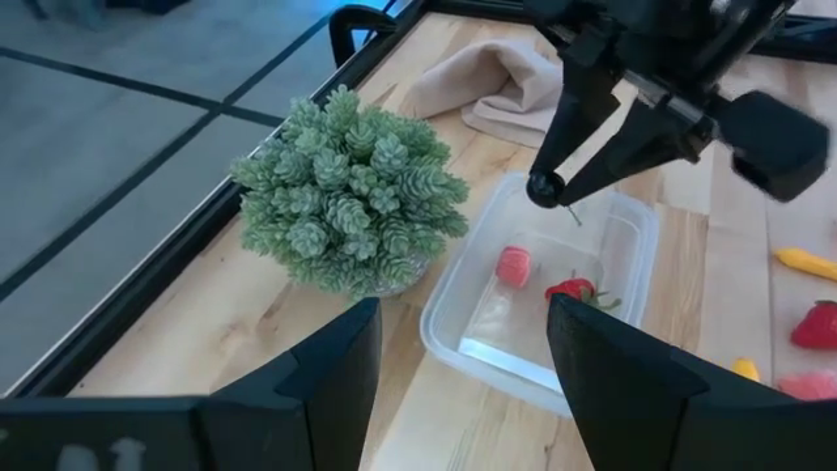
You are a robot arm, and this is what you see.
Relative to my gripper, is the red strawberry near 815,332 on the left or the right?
Right, I think.

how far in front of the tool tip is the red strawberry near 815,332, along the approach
Estimated 0.146 metres.

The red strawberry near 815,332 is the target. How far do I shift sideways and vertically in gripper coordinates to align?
Move the gripper 0.251 metres to the right and 0.098 metres down.

